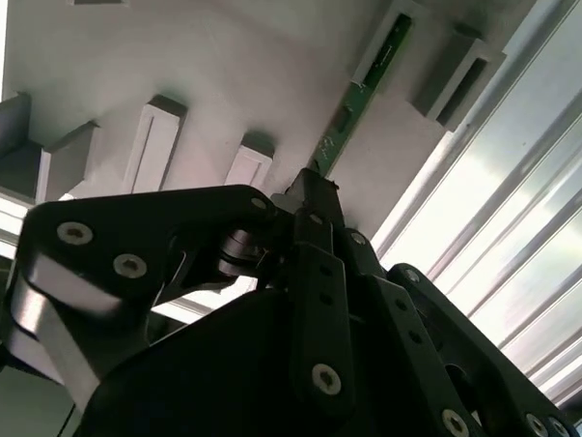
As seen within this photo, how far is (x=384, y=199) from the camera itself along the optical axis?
20.9cm

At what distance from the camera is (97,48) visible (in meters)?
0.172

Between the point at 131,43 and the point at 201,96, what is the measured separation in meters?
0.038

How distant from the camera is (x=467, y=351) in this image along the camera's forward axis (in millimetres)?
101

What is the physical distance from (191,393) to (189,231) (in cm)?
4.2

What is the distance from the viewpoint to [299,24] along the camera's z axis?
0.544 feet

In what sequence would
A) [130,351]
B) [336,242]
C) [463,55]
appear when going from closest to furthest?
1. [130,351]
2. [336,242]
3. [463,55]

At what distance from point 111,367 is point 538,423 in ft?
0.286

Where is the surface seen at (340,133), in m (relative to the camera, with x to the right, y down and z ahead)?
(0.022, -0.038, 0.171)

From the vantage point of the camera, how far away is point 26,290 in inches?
2.85

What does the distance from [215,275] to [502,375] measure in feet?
0.254

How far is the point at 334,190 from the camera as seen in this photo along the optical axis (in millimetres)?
162

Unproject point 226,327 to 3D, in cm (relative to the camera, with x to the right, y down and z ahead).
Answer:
(-1.3, 2.2, 7.6)

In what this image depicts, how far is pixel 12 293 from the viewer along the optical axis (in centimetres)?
7.6

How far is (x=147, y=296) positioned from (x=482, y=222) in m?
0.205

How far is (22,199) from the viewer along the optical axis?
0.562 feet

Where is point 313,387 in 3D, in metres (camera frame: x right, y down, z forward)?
(0.004, 0.028, 0.063)

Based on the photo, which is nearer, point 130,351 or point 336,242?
point 130,351

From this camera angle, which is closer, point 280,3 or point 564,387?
point 280,3

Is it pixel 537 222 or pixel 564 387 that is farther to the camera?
pixel 564 387

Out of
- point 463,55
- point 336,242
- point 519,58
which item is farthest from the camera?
point 519,58

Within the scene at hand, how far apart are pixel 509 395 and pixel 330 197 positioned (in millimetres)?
90

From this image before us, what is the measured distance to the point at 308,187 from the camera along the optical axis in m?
0.153
